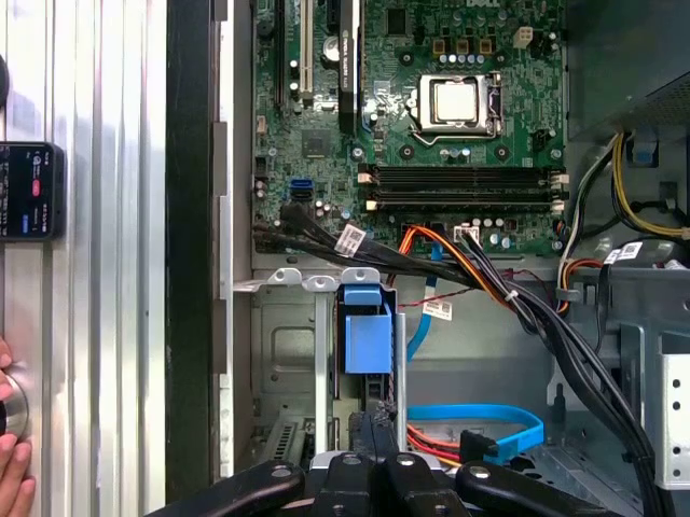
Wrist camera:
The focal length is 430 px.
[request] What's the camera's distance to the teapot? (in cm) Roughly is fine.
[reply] I don't see the teapot anywhere in the frame.
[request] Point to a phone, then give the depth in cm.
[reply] column 27, row 191, 34 cm
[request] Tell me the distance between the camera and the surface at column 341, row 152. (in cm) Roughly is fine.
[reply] Close to 33 cm.
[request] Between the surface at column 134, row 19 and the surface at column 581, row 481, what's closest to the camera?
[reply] The surface at column 581, row 481 is closest.
